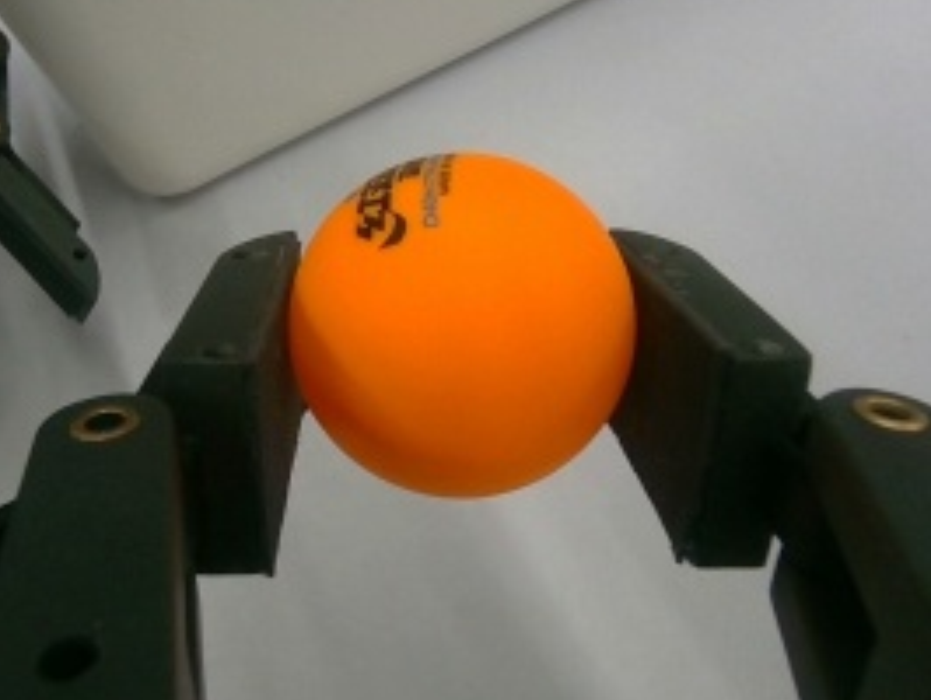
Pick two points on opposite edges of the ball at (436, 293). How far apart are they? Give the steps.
Real size ≈ 4.1 cm
Edge pixels: (354, 190), (569, 458)
Apparent size = sqrt((569 - 354)^2 + (458 - 190)^2) = 344 px
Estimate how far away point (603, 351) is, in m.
0.087
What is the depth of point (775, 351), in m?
0.075
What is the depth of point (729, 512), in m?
0.081
